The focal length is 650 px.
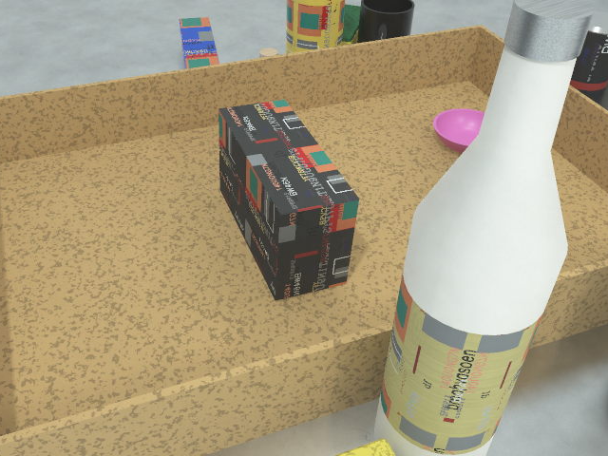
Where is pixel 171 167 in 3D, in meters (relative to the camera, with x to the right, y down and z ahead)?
(-0.138, -0.063, 0.674)

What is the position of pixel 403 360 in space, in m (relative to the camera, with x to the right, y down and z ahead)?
(0.056, 0.075, 0.368)

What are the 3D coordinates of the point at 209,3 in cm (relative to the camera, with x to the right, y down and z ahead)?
(-15.0, -35.6, 102.5)

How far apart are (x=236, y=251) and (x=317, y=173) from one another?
11.5 cm

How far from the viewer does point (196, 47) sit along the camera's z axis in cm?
80.1

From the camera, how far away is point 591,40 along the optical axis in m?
0.666

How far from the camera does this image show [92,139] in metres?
0.693

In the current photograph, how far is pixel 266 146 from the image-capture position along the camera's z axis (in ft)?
1.781

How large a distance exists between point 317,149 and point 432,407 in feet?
0.824

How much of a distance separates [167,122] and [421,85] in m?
0.323

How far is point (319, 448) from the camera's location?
0.437 m

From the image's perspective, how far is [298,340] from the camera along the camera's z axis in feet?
1.652

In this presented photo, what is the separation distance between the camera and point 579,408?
46.9cm

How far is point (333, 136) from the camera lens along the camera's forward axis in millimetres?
731

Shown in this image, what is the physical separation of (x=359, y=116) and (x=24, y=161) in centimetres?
37.6

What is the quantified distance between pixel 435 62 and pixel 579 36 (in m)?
0.575

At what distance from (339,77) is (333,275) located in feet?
1.030

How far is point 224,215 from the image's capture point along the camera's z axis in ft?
2.026
